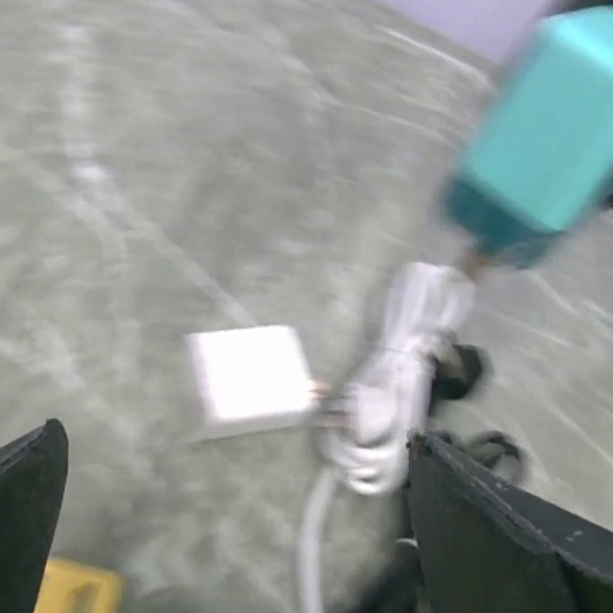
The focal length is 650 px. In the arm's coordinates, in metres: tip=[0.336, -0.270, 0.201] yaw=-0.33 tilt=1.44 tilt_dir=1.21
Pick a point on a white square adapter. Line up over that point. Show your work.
White square adapter: at (251, 377)
Spot straight below the gripper: (149, 608)
Offset right in the image ≈ 0.039 m
Offset up in the image ≈ 0.113 m
Image right, in the arm's axes = (cos(yaw), sin(yaw)) = (cos(-0.33), sin(-0.33)) = (0.946, -0.324)
Image up, in the arm's axes = (-sin(yaw), cos(yaw)) = (0.324, 0.946)
Move = offset right × image right + offset up × image up = 0.039 × (0.946, -0.324) + 0.113 × (0.324, 0.946) = (0.074, 0.094) m
Goal = tip + move = (0.336, -0.270) + (0.074, 0.094) = (0.410, -0.176) m
Length of the move = √(0.074² + 0.094²) = 0.120 m
Already lined up (within 0.02 m)? 0.120 ≥ 0.02, so no
